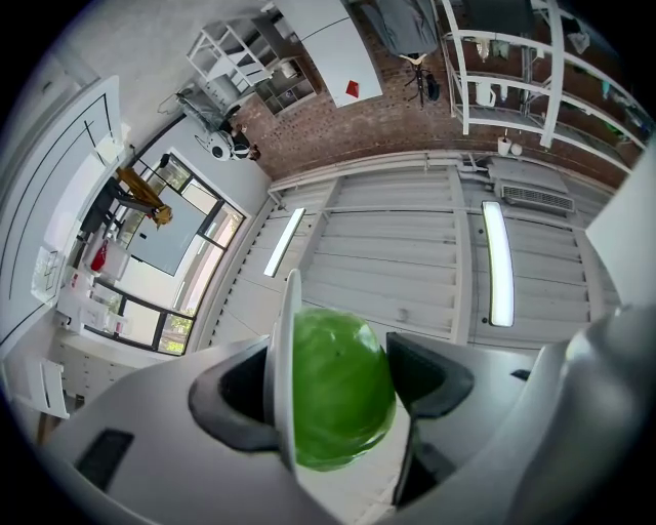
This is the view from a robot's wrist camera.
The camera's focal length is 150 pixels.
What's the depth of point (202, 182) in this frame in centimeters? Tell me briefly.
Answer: Approximately 243 cm.
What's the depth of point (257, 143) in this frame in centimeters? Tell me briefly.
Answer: Approximately 258 cm.
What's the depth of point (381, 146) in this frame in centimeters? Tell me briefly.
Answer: Approximately 203 cm.
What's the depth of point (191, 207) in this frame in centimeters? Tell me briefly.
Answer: Approximately 195 cm.
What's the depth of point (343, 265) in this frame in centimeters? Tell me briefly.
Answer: Approximately 197 cm.
